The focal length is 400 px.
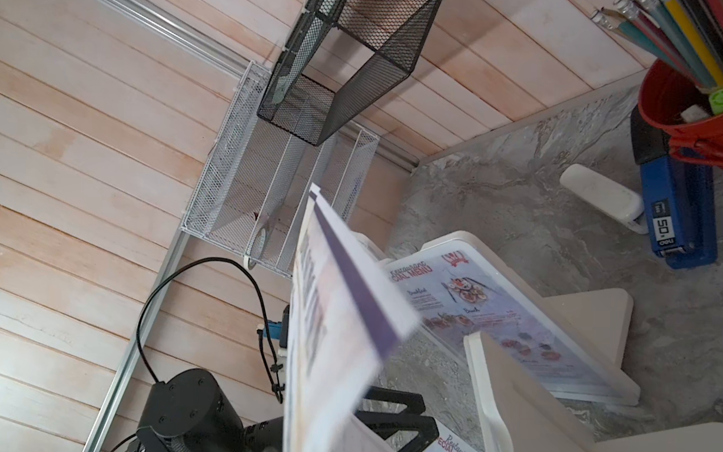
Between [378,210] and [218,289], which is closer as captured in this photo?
[218,289]

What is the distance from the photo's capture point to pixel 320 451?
2.48 inches

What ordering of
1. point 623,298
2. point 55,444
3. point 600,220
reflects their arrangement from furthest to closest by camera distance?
point 55,444 → point 600,220 → point 623,298

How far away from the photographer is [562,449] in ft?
1.02

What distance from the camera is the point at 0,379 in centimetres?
63.0

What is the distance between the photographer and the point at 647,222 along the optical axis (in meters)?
0.42

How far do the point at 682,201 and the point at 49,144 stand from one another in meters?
0.96

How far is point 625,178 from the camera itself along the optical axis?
511 millimetres

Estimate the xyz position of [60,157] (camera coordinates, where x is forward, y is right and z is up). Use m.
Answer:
(0.704, -0.607, 0.131)

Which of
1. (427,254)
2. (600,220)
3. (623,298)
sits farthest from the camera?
(600,220)

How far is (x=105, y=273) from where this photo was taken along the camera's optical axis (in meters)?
0.73

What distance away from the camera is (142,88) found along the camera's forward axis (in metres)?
0.78

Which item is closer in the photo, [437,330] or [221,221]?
[437,330]

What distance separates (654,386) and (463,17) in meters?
0.47

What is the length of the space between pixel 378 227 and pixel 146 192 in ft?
1.73

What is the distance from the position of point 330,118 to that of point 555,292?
456mm

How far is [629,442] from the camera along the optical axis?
0.39 m

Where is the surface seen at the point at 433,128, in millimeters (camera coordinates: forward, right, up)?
(873, 137, 186)

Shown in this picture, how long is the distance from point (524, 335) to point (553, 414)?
81mm

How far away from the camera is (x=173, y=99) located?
0.81m

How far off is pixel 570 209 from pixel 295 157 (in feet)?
1.54

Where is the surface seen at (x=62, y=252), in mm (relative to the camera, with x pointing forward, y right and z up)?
(694, -601, -49)

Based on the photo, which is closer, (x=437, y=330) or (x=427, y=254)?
(x=427, y=254)
